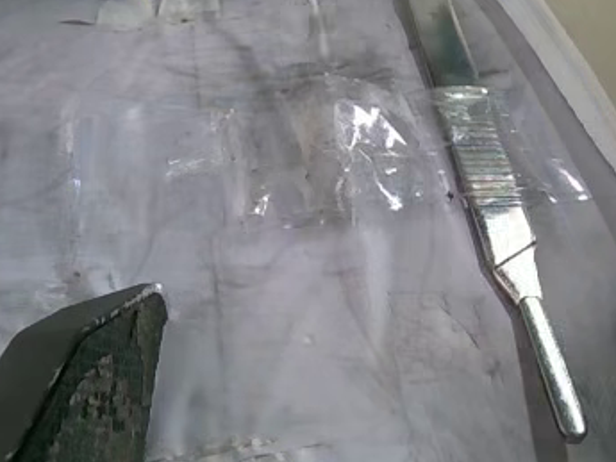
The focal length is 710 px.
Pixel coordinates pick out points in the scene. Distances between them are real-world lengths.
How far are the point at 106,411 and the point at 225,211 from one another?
0.150 ft

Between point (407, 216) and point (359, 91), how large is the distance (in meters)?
0.033

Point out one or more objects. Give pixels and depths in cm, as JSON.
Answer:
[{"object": "flat silvery handle", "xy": [488, 175], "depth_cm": 11.9}]

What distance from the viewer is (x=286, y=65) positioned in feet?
0.464

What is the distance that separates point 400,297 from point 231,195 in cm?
3.3

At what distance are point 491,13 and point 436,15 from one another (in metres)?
0.013

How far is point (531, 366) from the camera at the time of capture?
0.319 ft

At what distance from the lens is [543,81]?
13.9cm

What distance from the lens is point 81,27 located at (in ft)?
0.493

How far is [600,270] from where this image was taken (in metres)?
0.106

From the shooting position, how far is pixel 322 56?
144 mm

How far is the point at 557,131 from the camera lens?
0.420 feet

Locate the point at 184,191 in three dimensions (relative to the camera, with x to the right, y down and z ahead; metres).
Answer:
(-0.020, -0.006, 0.116)

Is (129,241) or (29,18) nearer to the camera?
(129,241)

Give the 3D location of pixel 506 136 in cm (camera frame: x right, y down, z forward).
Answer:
(3.6, -1.7, 12.7)

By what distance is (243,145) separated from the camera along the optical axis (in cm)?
12.5

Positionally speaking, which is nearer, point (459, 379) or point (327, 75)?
point (459, 379)

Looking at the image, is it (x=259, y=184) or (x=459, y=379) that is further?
(x=259, y=184)
